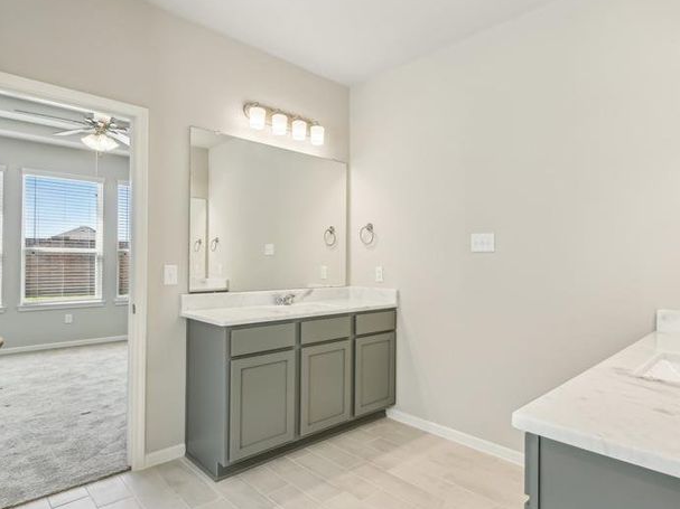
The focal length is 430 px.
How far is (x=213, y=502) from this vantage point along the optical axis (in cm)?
222

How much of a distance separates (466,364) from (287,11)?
2.50 metres

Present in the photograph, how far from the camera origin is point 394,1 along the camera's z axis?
2478mm

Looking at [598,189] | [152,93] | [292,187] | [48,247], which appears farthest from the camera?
[48,247]

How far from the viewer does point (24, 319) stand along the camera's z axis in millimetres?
5953

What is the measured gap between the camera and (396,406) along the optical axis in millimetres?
3277

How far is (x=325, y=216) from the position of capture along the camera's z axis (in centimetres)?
358

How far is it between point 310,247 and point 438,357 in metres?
1.32

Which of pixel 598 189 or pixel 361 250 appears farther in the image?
pixel 361 250

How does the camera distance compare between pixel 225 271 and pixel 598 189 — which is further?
pixel 225 271

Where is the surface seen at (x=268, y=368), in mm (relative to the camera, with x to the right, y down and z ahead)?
(-413, 681, 2604)

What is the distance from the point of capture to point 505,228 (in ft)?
8.53

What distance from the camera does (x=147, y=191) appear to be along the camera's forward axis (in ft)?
8.65

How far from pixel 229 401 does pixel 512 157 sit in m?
2.20

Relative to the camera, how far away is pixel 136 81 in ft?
8.62

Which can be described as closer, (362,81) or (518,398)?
(518,398)

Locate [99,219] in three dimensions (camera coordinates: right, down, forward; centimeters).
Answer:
(-341, -50, 649)

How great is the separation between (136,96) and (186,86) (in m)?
0.32

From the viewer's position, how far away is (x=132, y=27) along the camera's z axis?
8.59 ft

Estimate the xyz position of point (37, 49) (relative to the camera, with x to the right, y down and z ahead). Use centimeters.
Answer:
(-150, -103, 231)

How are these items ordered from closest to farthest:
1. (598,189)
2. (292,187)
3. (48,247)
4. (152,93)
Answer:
(598,189)
(152,93)
(292,187)
(48,247)

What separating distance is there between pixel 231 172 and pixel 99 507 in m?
2.01

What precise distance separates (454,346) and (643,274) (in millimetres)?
1257
